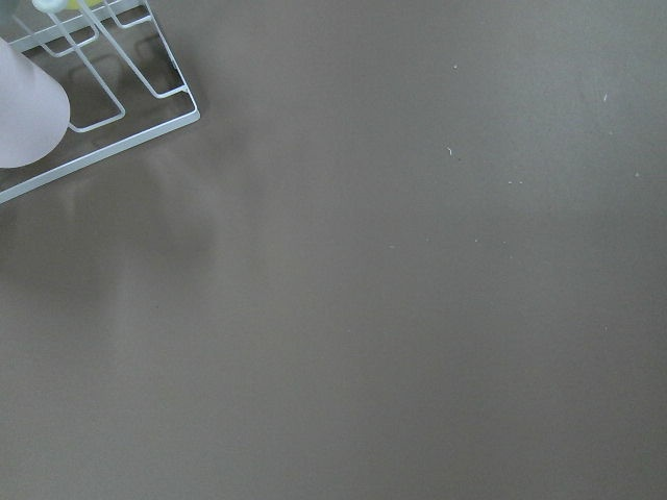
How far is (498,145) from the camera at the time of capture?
0.446 m

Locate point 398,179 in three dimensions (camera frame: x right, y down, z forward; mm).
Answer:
(58, -65, 433)

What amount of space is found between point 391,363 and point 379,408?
0.123 ft

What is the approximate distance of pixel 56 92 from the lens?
34.0 centimetres

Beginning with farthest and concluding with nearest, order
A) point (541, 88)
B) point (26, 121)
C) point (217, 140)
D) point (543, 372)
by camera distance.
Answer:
point (541, 88)
point (217, 140)
point (543, 372)
point (26, 121)

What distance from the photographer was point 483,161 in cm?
44.1

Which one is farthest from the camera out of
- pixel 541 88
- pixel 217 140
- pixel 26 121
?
pixel 541 88

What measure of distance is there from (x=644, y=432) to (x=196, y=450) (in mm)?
365

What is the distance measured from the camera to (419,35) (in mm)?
465

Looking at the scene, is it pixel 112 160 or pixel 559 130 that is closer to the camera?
pixel 112 160

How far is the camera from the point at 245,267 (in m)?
0.409

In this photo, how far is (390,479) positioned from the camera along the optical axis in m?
0.381

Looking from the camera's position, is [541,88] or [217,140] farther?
[541,88]

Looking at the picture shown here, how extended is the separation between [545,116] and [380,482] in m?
0.357

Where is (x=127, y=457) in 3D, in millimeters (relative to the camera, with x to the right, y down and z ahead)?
(-159, 158, 373)

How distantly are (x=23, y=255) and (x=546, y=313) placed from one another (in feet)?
1.452

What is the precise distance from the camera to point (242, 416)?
384 mm

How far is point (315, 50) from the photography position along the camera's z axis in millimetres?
455

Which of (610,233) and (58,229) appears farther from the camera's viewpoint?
(610,233)

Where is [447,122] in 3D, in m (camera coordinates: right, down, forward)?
(0.105, -0.120, 0.448)

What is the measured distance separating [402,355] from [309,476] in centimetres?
12.0

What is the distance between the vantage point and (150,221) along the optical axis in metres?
0.413

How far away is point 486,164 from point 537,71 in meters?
0.112
